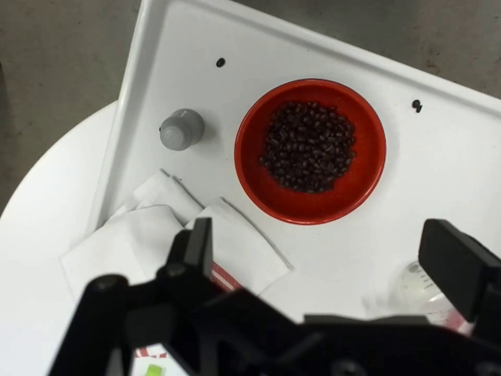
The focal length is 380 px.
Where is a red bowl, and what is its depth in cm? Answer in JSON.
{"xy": [296, 208], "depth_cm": 45.6}
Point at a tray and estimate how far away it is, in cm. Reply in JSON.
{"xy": [479, 174], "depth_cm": 46.0}
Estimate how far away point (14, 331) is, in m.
0.614
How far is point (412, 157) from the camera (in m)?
0.461
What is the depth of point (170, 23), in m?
0.438
